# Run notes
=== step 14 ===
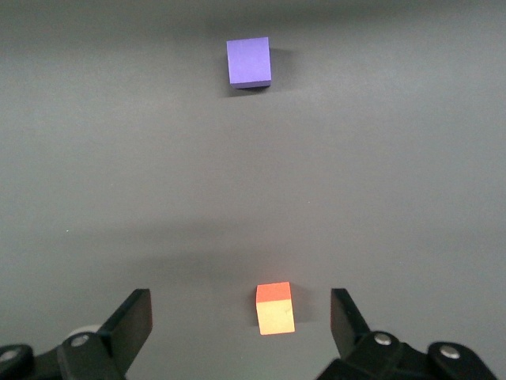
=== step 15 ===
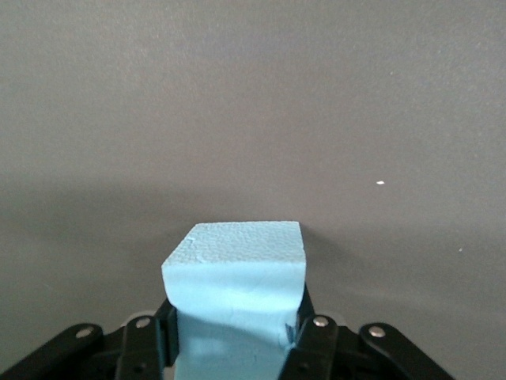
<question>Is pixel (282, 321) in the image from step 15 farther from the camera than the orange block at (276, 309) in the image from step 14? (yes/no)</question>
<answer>no</answer>
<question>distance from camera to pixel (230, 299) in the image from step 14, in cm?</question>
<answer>58.9</answer>
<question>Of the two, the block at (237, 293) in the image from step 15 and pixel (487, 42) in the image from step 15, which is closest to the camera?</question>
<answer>block at (237, 293) in the image from step 15</answer>
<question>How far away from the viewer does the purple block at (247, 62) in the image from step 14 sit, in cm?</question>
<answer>44.6</answer>
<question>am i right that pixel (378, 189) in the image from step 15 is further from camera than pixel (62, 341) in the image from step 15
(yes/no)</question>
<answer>yes</answer>
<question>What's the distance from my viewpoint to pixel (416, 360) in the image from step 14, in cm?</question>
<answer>10.1</answer>
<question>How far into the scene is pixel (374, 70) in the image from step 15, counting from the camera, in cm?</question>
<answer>16.3</answer>
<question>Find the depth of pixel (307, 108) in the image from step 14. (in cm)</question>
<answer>51.3</answer>
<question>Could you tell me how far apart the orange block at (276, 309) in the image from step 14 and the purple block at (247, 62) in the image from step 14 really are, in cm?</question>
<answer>40.3</answer>
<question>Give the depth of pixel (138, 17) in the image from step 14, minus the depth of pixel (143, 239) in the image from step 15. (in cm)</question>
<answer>30.4</answer>
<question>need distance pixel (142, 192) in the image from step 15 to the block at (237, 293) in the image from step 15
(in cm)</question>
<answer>9.7</answer>
